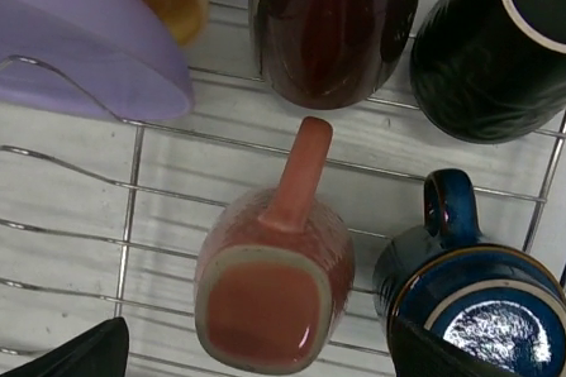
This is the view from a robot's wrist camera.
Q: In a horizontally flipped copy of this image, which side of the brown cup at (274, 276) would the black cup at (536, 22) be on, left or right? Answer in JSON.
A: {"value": "left"}
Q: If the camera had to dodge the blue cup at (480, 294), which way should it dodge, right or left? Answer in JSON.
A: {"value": "left"}
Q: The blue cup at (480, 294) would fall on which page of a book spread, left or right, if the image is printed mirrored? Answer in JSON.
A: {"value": "left"}
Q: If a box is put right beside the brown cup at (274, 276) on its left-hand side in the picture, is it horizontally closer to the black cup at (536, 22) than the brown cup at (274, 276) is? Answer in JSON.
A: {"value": "no"}
